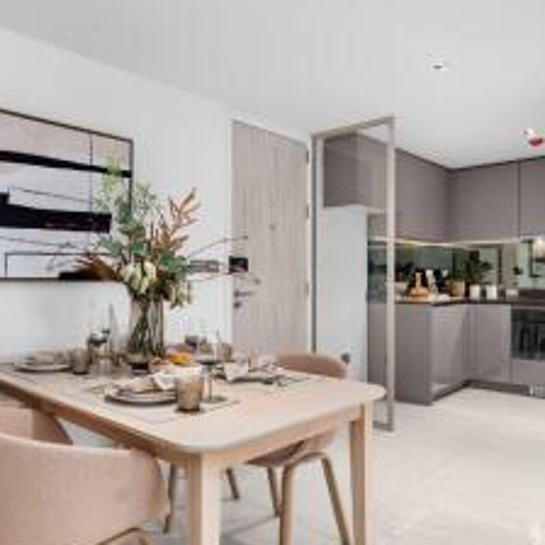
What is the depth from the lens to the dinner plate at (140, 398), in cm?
170.1
